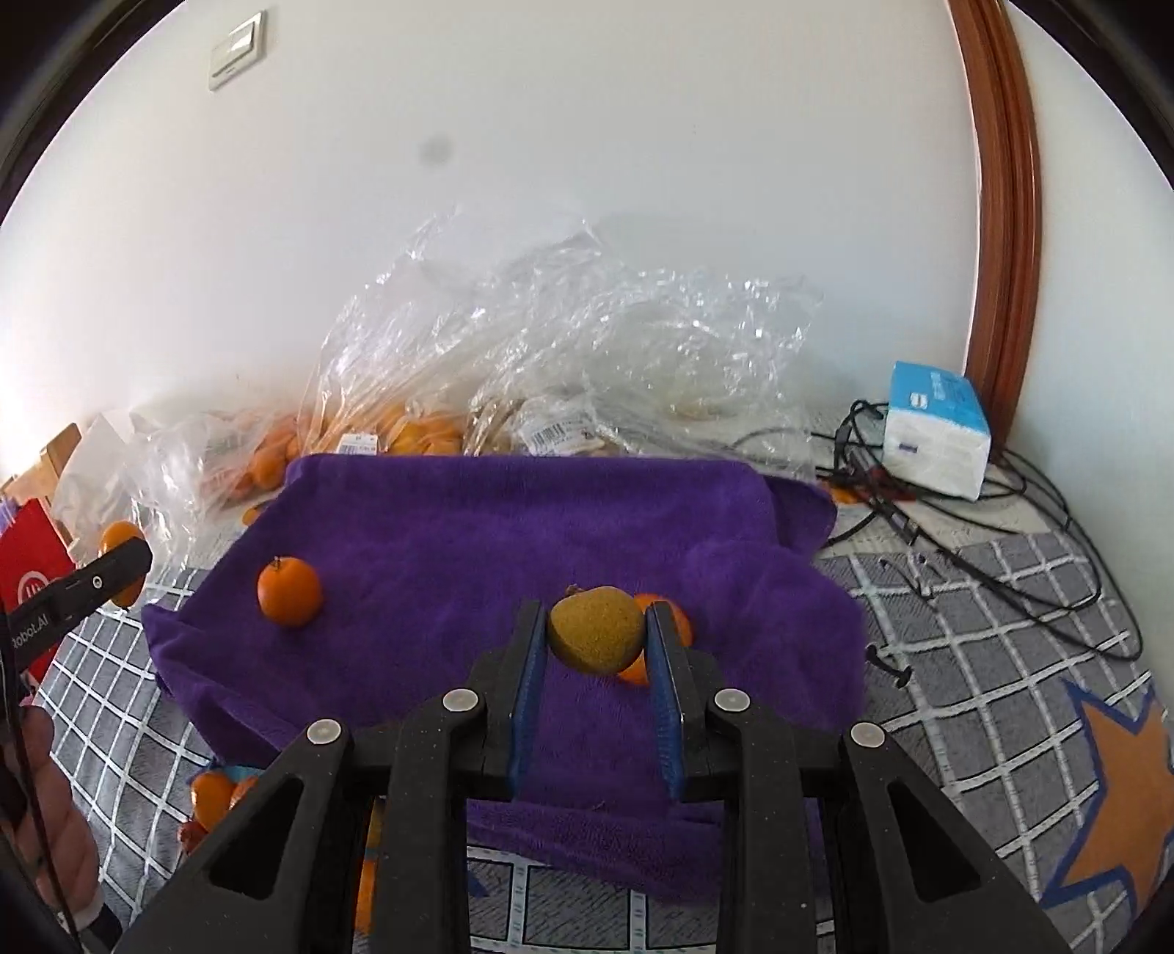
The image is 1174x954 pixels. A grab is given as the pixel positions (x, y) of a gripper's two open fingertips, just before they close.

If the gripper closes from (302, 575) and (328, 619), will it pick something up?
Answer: Yes

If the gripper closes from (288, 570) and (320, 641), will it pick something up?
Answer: Yes

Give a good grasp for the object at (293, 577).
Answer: [[258, 634], [337, 575]]

